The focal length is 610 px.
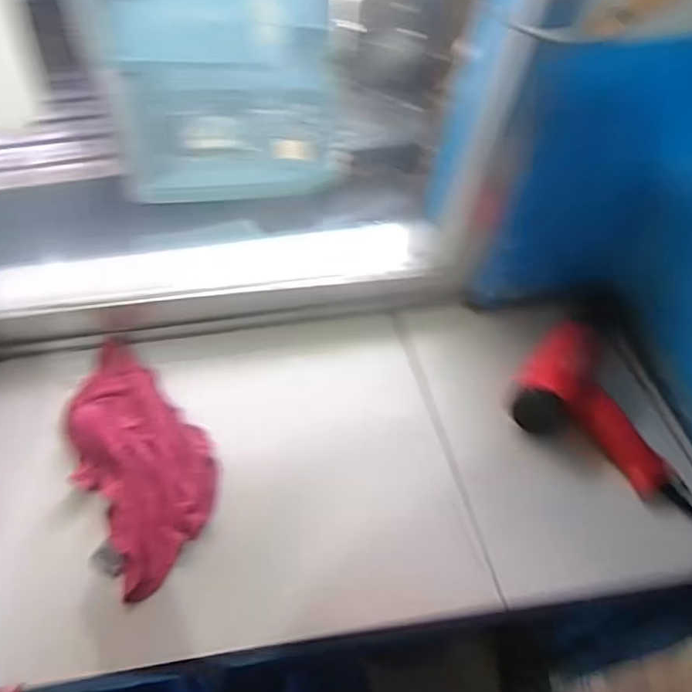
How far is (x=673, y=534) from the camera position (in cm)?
72.5

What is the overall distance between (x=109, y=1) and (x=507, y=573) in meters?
0.685

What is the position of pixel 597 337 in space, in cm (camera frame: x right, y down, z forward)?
(34.2, -1.1, 90.5)

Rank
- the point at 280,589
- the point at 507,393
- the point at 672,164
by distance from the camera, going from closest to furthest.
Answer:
the point at 280,589
the point at 672,164
the point at 507,393

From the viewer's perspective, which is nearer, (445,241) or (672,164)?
(672,164)

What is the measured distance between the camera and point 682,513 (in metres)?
0.742

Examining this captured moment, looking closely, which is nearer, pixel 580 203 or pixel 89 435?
pixel 89 435

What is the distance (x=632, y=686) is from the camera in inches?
55.91

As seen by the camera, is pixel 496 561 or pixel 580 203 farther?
pixel 580 203

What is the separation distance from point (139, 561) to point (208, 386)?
9.38 inches

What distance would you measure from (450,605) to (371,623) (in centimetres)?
8.9

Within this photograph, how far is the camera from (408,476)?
75.1 cm

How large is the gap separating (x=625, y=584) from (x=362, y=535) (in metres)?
0.284

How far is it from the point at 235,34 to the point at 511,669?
1341mm

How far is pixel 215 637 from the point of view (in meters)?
0.627

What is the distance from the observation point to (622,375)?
0.879m

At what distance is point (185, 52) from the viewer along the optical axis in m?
0.559

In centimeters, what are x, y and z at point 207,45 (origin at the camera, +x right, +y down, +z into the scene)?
(-12.9, -27.5, 55.6)

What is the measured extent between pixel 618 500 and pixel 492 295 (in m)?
0.313

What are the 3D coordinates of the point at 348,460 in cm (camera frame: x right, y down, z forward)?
(0.0, 14.2, 75.7)

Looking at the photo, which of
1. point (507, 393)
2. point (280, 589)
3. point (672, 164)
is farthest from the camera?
point (507, 393)

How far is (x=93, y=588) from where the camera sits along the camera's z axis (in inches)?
24.54

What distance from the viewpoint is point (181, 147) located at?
2.097 ft
